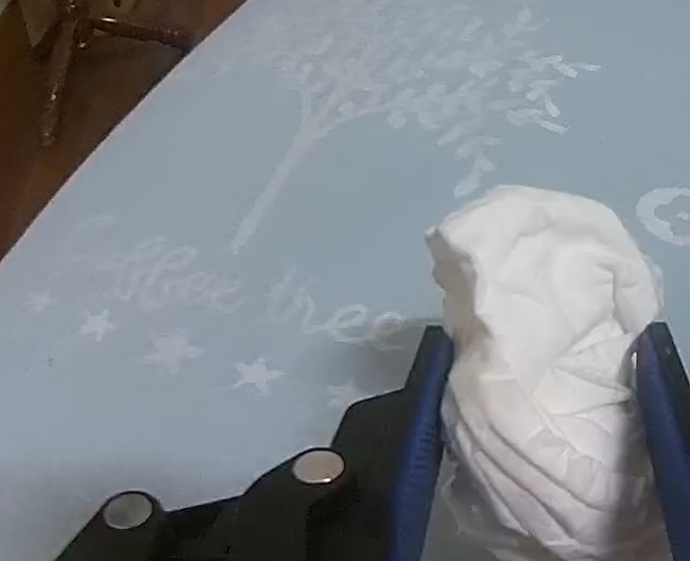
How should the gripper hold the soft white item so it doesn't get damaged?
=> Grip it gently with light, even pressure, since it could tear or be squashed.
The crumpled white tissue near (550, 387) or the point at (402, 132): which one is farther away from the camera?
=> The point at (402, 132)
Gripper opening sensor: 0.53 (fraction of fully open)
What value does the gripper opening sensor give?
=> 0.53 of fully open
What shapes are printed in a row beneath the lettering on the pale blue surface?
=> White stars
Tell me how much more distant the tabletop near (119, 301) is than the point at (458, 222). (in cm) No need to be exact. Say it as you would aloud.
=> Ten centimetres
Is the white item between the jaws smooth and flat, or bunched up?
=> Bunched up
